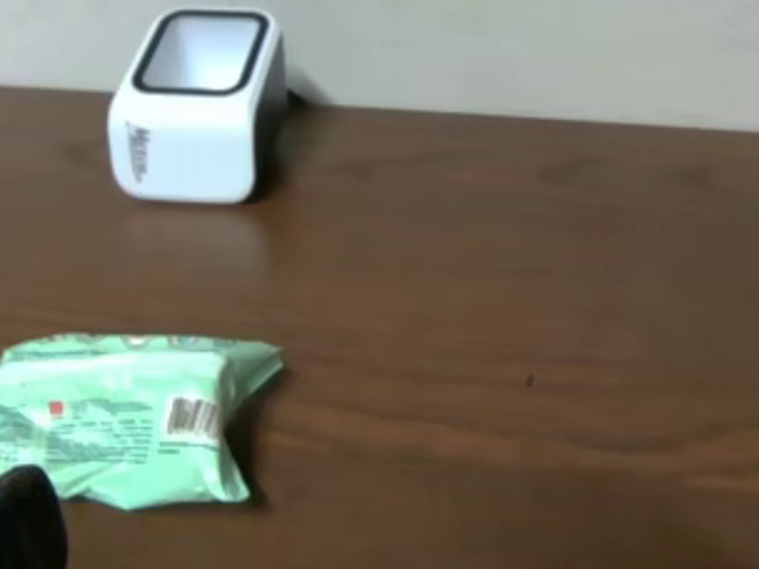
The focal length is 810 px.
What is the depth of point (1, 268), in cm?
43.8
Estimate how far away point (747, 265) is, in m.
0.45
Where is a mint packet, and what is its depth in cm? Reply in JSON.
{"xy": [101, 408], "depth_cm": 30.0}
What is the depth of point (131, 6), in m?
0.62
